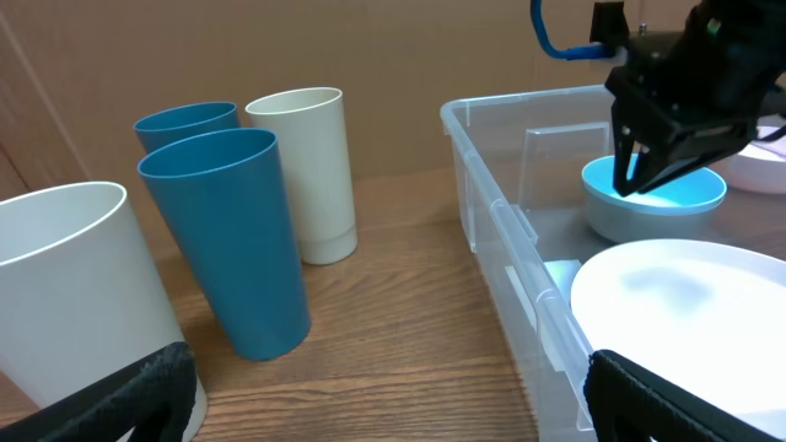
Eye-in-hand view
Seen from the wrist camera, should the robot steer its gripper left or right to approach the blue cup located at (211, 176)?

Left

If only the left half of the picture were kept, would the blue cup located at (211, 176) be cropped out?

No

